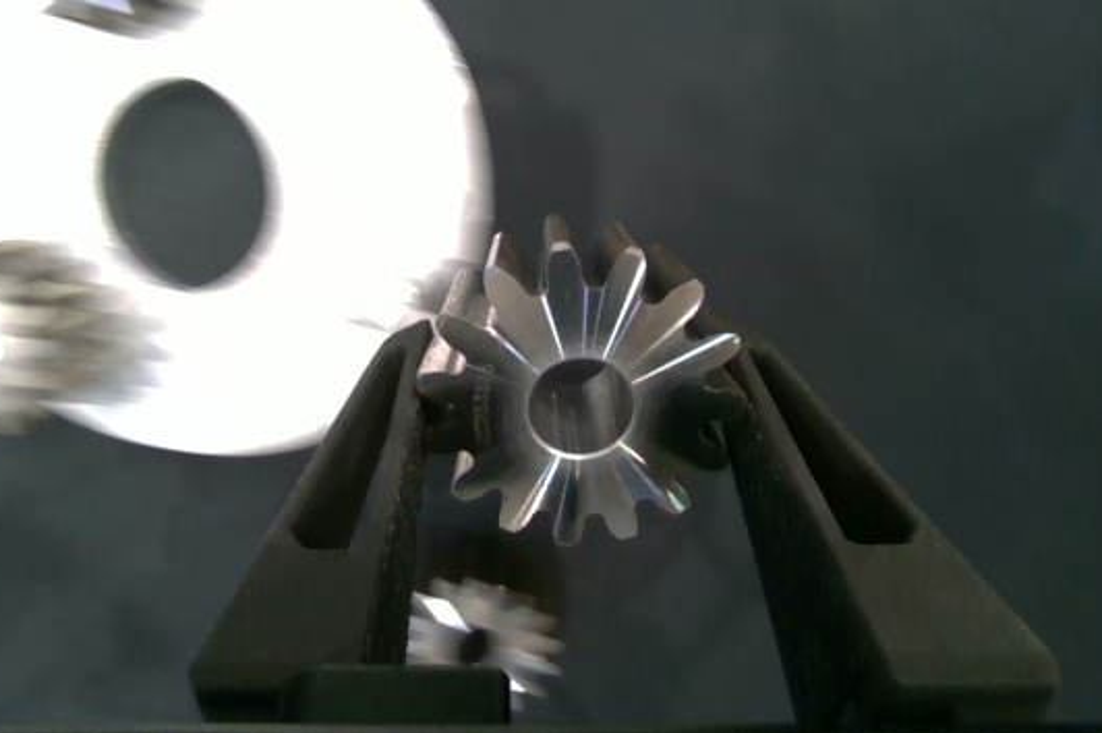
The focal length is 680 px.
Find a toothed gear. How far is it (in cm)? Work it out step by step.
Position in the image: (566, 365)
Edges: (524, 524), (623, 230)
Size in pixels = √((623 − 524)² + (524 − 230)²) = 310 px
Real size ≈ 4.8 cm
Depth = focal length × real size / size in pixels = 680 × 4.8 / 310 = 10.5 cm
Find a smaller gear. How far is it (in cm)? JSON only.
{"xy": [479, 624], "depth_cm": 17.7}
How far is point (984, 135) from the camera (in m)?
0.163
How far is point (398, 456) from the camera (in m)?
0.089
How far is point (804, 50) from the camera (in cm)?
15.7
